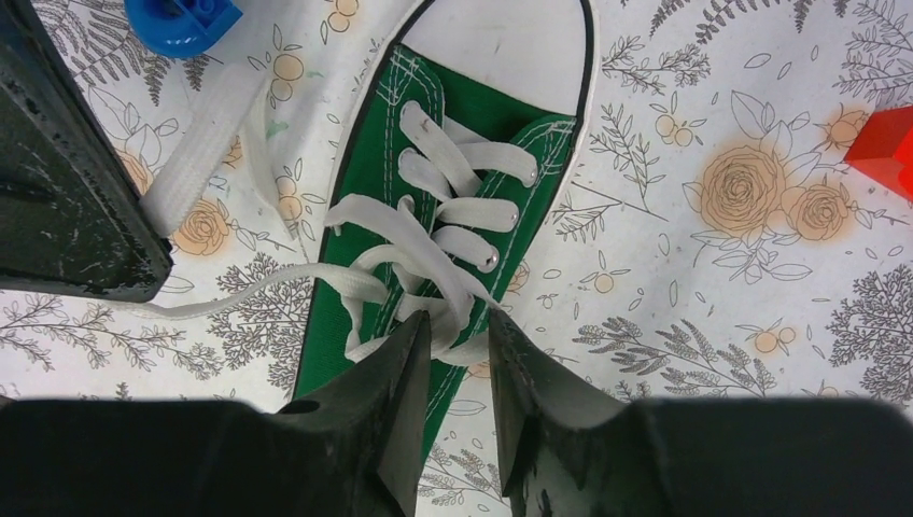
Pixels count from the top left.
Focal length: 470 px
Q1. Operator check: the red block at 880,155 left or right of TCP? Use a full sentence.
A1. In the photo, the red block at 880,155 is found to the right of the gripper.

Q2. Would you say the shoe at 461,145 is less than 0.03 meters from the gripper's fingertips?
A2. No.

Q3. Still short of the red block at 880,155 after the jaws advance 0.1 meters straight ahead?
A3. No.

